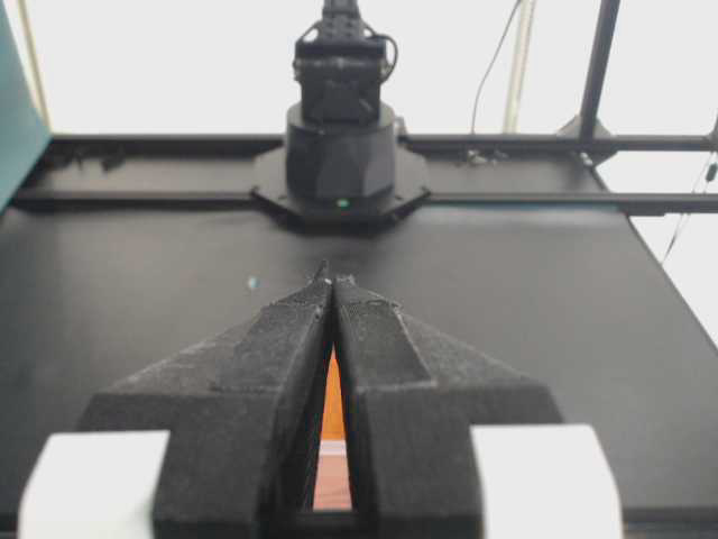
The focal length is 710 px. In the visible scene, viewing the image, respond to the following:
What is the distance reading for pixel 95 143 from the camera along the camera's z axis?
0.974 m

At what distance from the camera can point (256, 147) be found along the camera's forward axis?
0.983 metres

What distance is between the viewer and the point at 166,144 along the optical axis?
97.8cm
